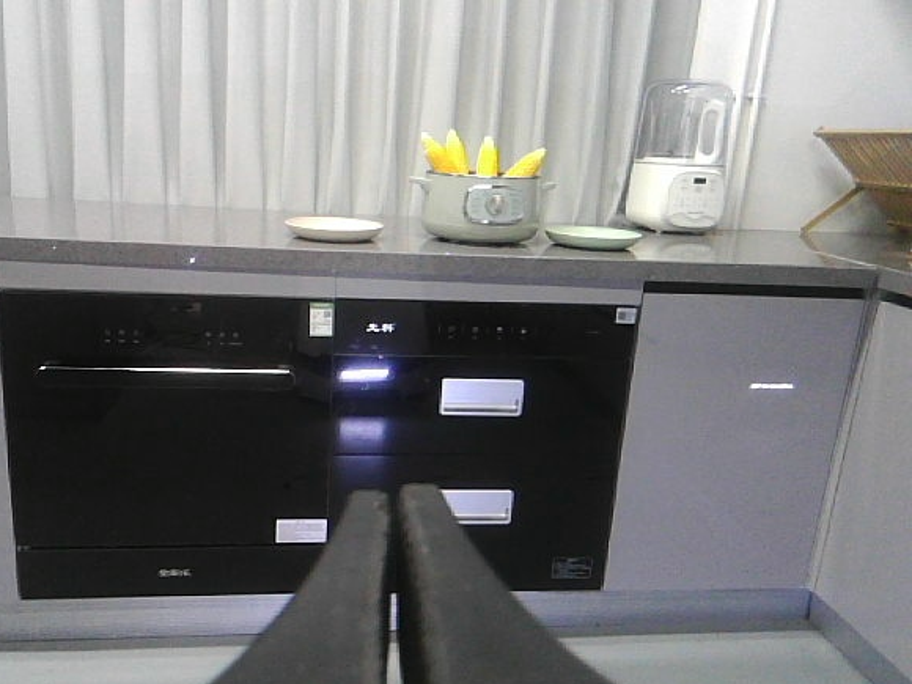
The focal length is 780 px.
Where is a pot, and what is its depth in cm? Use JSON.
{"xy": [466, 208], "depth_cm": 150.1}
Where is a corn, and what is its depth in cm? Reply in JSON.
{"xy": [529, 164], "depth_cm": 160.9}
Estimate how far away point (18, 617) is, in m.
1.515
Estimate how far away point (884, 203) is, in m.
2.022
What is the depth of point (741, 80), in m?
2.019
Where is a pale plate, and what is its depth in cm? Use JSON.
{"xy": [585, 236], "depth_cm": 154.9}
